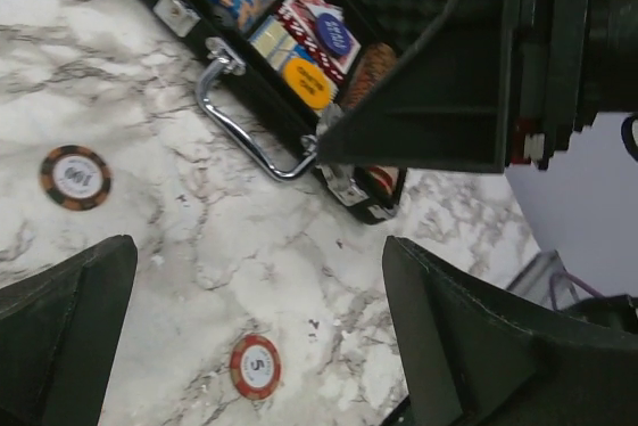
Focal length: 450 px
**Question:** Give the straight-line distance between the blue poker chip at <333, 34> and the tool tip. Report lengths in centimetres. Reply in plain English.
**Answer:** Around 34.3 centimeters, I'd say.

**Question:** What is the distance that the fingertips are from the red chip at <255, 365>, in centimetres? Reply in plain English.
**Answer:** Estimated at 16.9 centimeters.

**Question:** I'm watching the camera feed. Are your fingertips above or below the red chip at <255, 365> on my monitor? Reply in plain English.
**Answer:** In the image, the fingertips are above the red chip at <255, 365>.

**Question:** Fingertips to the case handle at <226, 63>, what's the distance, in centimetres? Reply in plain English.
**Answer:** 21.7 centimeters.

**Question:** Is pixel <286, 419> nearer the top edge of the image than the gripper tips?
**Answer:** No.

